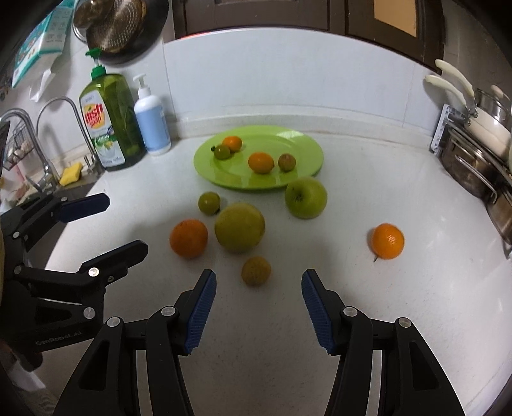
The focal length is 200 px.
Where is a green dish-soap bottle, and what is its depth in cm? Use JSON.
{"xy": [110, 121], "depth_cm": 26.5}
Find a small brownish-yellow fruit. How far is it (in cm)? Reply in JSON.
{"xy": [256, 270], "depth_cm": 16.7}
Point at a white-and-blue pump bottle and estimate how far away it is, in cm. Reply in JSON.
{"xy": [152, 125], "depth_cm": 31.7}
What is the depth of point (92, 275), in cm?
7.9
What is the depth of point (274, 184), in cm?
25.4
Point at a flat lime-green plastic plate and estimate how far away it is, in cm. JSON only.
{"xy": [297, 144], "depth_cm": 34.3}
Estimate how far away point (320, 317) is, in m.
0.081
